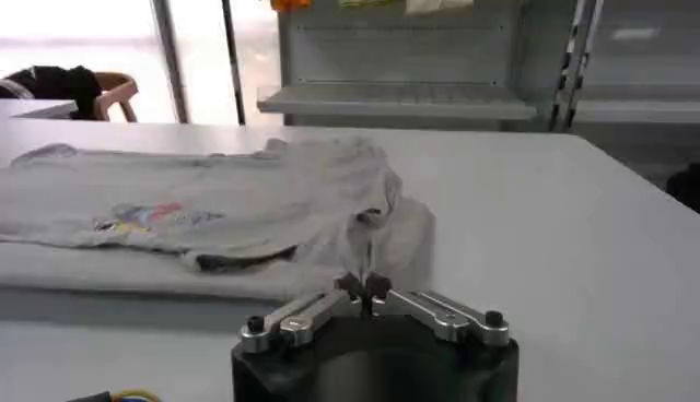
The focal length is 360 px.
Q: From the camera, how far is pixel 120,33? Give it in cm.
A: Pixel 120,33 sits about 186.2 cm away.
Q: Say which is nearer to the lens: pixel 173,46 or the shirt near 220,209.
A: Looks like the shirt near 220,209.
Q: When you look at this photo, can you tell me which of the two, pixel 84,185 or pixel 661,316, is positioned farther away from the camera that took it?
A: It would be pixel 84,185.
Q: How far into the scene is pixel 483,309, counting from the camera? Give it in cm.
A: I'd estimate 25.4 cm.
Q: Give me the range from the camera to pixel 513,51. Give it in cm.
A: 137.5 cm.
